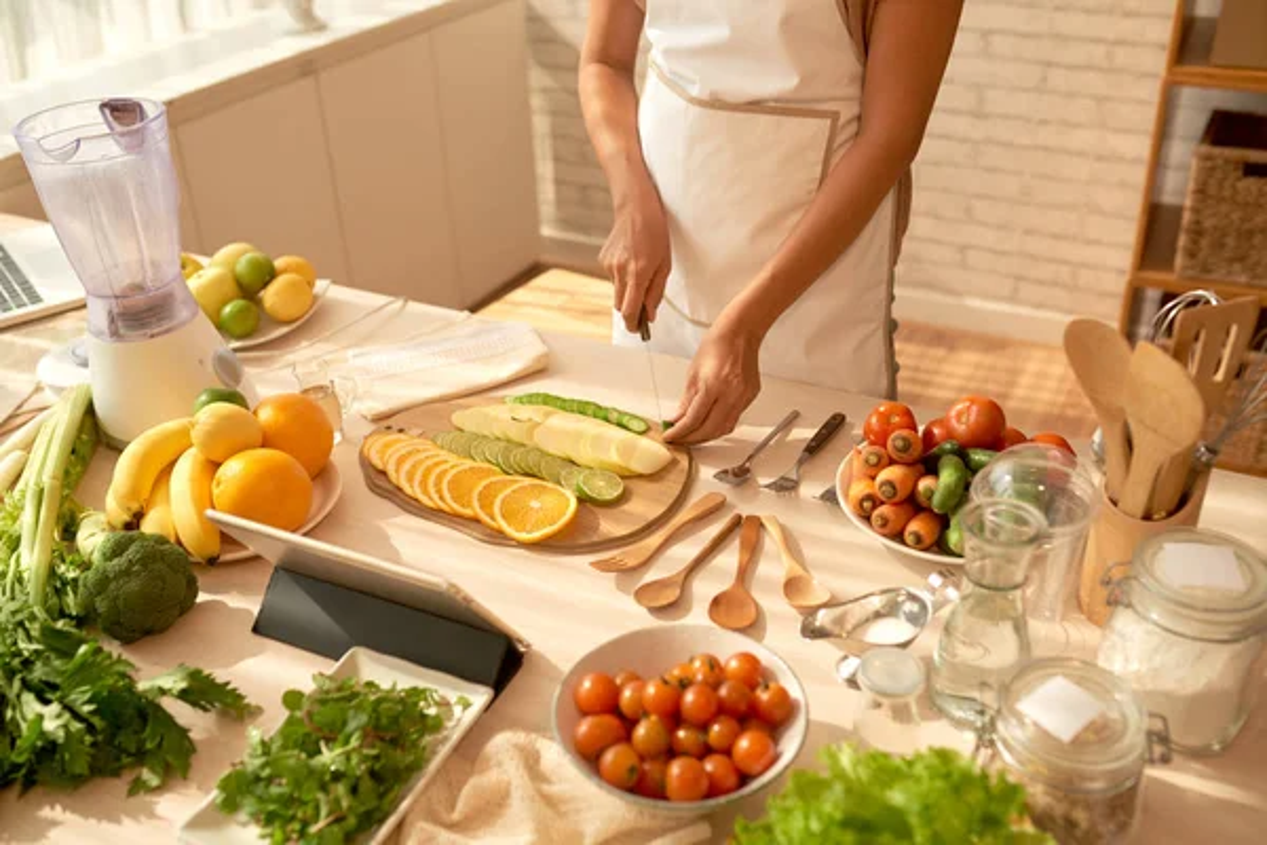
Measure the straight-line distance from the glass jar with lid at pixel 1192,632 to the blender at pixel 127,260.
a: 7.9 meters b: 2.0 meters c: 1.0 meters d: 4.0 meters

c

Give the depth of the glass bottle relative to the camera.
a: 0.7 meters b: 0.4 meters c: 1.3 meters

c

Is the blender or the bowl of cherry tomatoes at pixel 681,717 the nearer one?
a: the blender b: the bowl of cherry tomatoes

b

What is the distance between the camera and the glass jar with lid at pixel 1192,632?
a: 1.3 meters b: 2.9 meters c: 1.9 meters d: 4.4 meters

a

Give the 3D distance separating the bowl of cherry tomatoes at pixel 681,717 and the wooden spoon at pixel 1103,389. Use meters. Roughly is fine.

0.4 meters.

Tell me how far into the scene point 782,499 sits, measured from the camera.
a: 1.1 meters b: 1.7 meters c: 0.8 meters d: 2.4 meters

b

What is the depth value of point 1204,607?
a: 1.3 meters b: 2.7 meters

a

